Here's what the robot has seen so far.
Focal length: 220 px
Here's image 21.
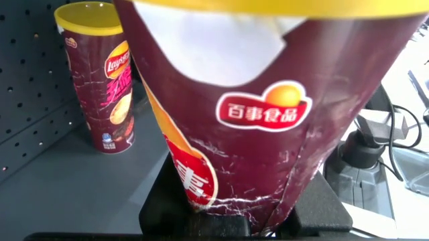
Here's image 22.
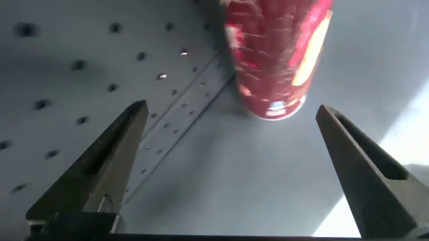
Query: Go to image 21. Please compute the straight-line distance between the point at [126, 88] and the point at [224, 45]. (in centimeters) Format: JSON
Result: {"result_cm": 29.3}
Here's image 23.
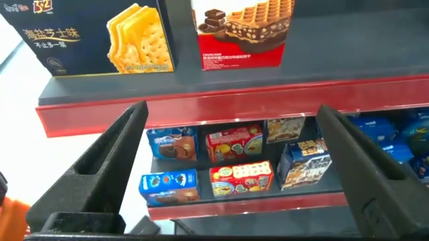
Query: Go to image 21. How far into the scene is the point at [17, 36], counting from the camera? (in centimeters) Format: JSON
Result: {"result_cm": 23.1}
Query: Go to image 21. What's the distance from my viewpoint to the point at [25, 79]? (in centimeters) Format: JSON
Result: {"result_cm": 25.6}
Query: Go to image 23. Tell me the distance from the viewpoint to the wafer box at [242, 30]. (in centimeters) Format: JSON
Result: {"result_cm": 22.4}
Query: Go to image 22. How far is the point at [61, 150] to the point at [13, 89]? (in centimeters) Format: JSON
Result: {"result_cm": 4.3}
